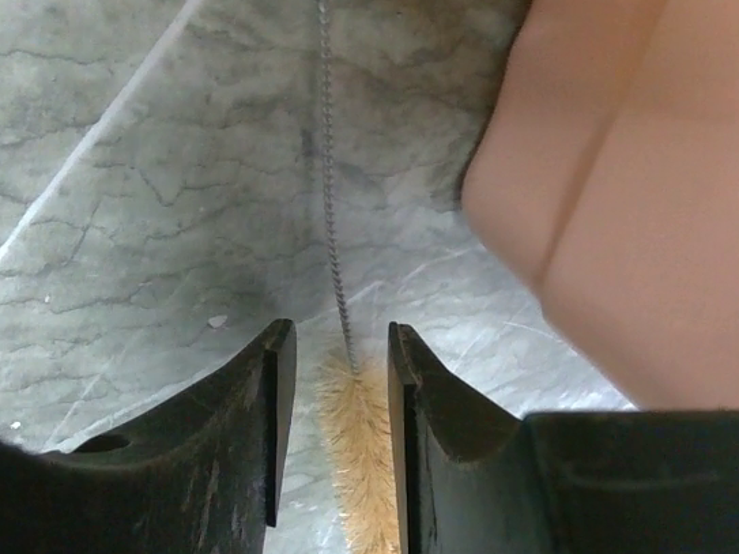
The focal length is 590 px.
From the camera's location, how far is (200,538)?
6.7 centimetres

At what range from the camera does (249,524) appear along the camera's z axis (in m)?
0.095

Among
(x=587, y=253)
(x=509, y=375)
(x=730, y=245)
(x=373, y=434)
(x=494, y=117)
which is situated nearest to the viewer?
(x=730, y=245)

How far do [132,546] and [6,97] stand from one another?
78 millimetres

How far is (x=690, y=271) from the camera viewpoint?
0.095 metres

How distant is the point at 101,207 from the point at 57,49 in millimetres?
30

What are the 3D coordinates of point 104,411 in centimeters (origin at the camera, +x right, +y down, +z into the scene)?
(-6.2, 3.2, 13.9)

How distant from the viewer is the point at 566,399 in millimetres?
269

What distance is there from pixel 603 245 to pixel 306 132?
65 mm

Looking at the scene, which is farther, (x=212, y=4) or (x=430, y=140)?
(x=430, y=140)

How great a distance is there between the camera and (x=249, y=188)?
12.8 centimetres

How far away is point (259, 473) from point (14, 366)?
0.193 feet

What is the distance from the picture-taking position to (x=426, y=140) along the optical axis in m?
0.147

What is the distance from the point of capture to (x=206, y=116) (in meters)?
0.114

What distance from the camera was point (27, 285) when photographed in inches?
4.47

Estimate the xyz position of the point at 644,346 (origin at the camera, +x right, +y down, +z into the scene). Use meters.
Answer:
(0.048, 0.012, 0.104)

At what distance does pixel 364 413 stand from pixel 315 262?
5.8 cm

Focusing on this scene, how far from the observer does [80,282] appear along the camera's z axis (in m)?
0.119

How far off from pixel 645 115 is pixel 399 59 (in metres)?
0.054

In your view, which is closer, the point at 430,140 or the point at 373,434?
the point at 430,140

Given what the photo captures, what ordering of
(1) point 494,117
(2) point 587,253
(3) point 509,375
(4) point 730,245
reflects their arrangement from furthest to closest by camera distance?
1. (3) point 509,375
2. (1) point 494,117
3. (2) point 587,253
4. (4) point 730,245

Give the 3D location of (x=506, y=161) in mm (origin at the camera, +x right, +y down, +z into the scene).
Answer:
(32, -27, 138)

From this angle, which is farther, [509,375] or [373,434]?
[509,375]
